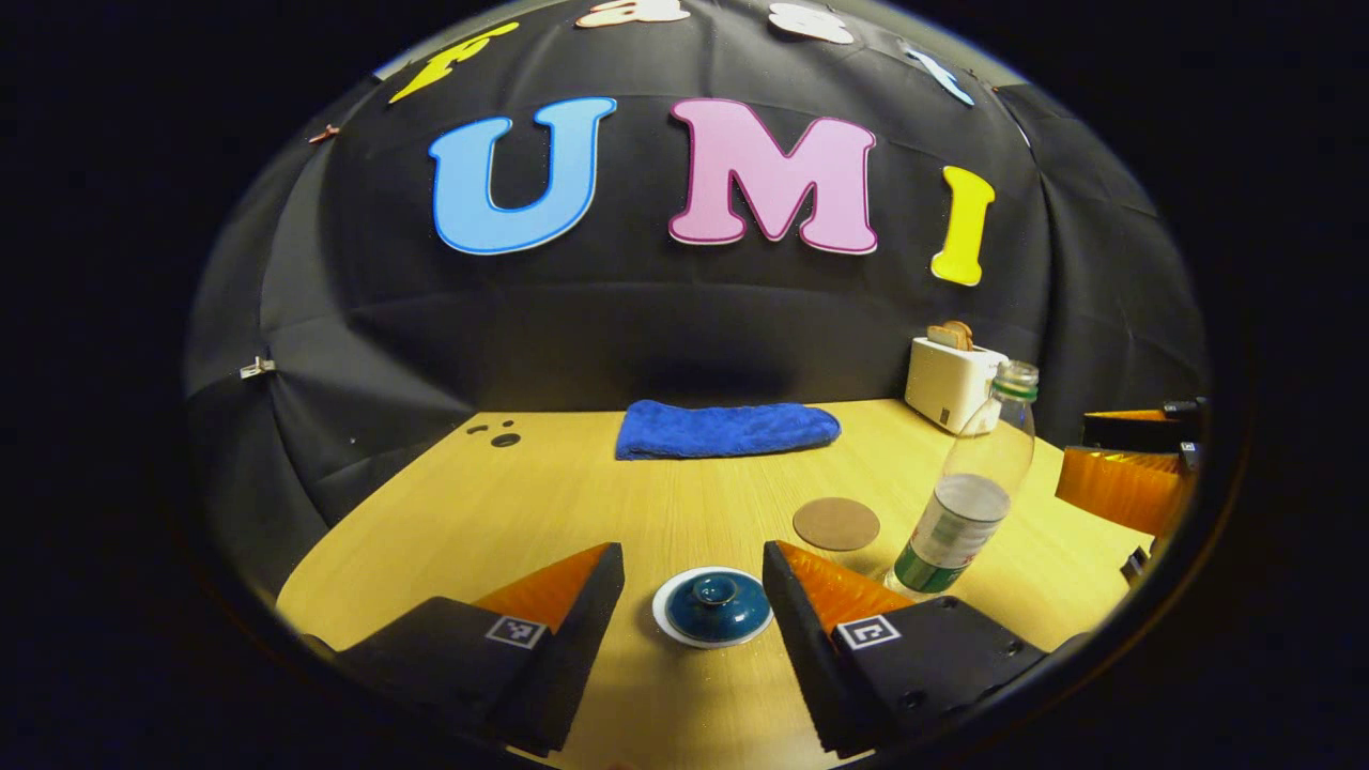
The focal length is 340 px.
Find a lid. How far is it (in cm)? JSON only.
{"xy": [710, 607], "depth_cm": 16.0}
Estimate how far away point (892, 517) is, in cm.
30.2
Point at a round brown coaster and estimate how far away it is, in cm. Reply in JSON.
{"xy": [834, 522], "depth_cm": 30.8}
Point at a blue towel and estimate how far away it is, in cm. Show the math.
Pixel: (667, 431)
Edges: (621, 430), (839, 423)
Size in the image = √((839 - 621)² + (430 - 423)²) = 218 px
Actual size ≈ 34.5 cm
Depth = focal length · actual size / size in the image = 340 · 34.5 / 218 = 53.8 cm
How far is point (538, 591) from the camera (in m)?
0.092
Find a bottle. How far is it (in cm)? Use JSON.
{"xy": [928, 570], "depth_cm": 15.6}
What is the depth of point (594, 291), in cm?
51.7
